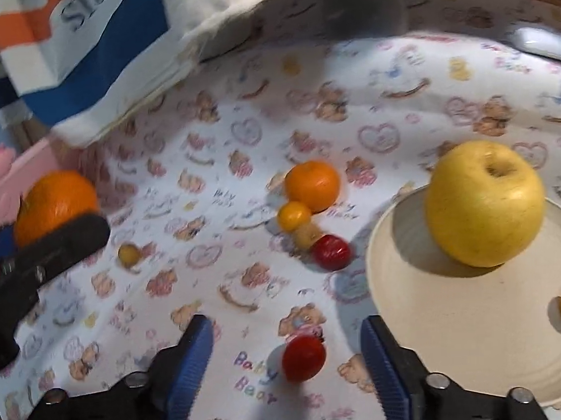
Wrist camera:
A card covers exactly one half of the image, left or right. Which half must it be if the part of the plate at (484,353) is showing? Left
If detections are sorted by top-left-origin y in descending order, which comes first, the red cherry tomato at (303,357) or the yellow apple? The red cherry tomato
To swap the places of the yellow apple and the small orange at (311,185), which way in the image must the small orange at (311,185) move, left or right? Right
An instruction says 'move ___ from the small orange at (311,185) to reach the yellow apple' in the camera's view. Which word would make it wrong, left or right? Left
